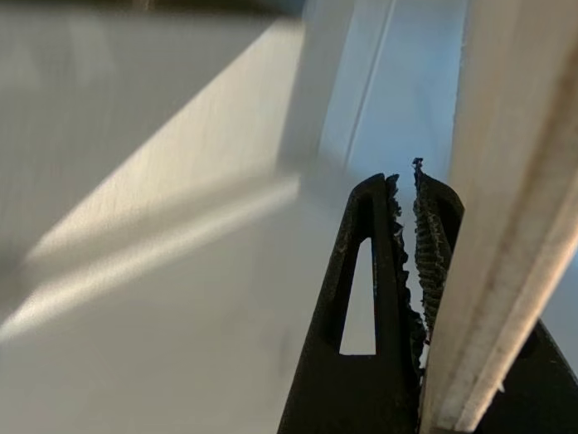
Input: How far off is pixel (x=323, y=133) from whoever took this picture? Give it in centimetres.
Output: 70.6 centimetres
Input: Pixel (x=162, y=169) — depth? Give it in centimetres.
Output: 45.9 centimetres
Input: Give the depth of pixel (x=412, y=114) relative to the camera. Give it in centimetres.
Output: 64.5 centimetres
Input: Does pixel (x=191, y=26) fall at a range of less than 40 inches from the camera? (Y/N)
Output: Y
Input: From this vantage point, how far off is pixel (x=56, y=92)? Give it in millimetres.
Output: 347 millimetres
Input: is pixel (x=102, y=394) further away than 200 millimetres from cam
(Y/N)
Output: Y
